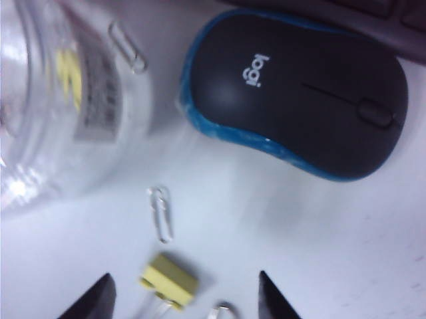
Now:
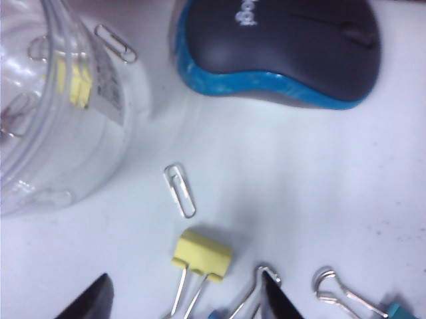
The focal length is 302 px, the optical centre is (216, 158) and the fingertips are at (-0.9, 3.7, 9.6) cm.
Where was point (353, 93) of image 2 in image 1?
[353, 171]
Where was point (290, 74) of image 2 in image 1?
[286, 143]
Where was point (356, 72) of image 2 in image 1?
[362, 152]
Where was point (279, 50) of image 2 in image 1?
[280, 118]
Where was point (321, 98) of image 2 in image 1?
[316, 170]
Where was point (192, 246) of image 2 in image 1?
[160, 271]
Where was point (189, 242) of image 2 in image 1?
[158, 267]
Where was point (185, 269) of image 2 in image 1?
[149, 291]
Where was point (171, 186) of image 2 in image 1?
[153, 208]
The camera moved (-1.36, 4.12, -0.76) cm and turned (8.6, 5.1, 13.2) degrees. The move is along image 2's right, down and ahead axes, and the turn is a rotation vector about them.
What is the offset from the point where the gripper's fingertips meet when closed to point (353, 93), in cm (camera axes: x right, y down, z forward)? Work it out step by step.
Match in image 1: (353, 171)
Lens distortion: small
Corrected for the turn = (353, 171) rotated by (-8.6, -5.1, -13.2) degrees = (328, 187)
Parallax in y = 187 - 93 = 94 px
Pixels from centre = 187 - 158 = 29 px
Depth = (focal length * move down - pixels from centre * move ahead) / parallax = (302 * 4.12 - 29 * (-0.76)) / 94 = (1244.24 - (-22.04)) / 94 = 1266.28 / 94 = 13.5 cm
Right of the camera = (x - centre x) * depth / focal length = (353 - 216) * 13.5 / 302 = 6.1 cm
Down from the camera = (y - centre y) * depth / focal length = (93 - 158) * 13.5 / 302 = -2.9 cm
Offset = (right, down, depth) - fingertips = (6.1, -2.9, 13.5) - (-0.9, 3.7, 9.6) = (7.0, -6.6, 3.9) cm
Between the fingers? no
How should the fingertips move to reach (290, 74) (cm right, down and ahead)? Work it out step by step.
Match in image 1: (286, 143)
Lens distortion: small
Corrected for the turn = (286, 143) rotated by (-8.6, -5.1, -13.2) degrees = (258, 176)
Parallax in y = 176 - 74 = 102 px
Pixels from centre = 176 - 158 = 18 px
Depth = (focal length * move down - pixels from centre * move ahead) / parallax = (302 * 4.12 - 18 * (-0.76)) / 102 = (1244.24 - (-13.68)) / 102 = 1257.92 / 102 = 12.3 cm
Right of the camera = (x - centre x) * depth / focal length = (290 - 216) * 12.3 / 302 = 3.0 cm
Down from the camera = (y - centre y) * depth / focal length = (74 - 158) * 12.3 / 302 = -3.4 cm
Offset = (right, down, depth) - fingertips = (3.0, -3.4, 12.3) - (-0.9, 3.7, 9.6) = (3.9, -7.1, 2.7) cm
Between the fingers? no
